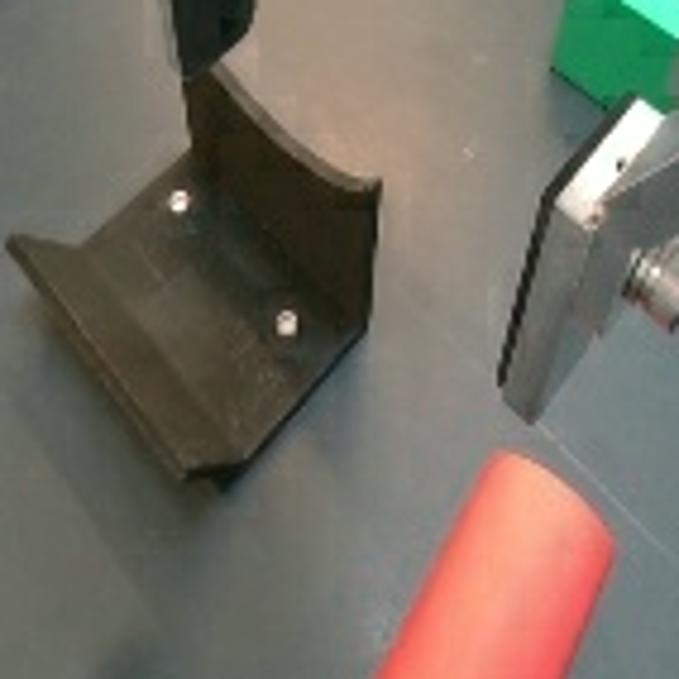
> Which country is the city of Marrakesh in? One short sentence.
Marrakesh is in Morocco.
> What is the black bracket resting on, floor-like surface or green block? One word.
Surface
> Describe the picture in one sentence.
A black bracket with two shiny screws sits on a grey surface, with a red cylinder, a metal gripper jaw and part of a green block nearby.
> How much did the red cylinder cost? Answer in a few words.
Can't tell from the photo.
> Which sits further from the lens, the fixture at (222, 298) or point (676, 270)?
the fixture at (222, 298)
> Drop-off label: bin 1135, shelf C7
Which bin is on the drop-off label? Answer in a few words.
Bin 1135
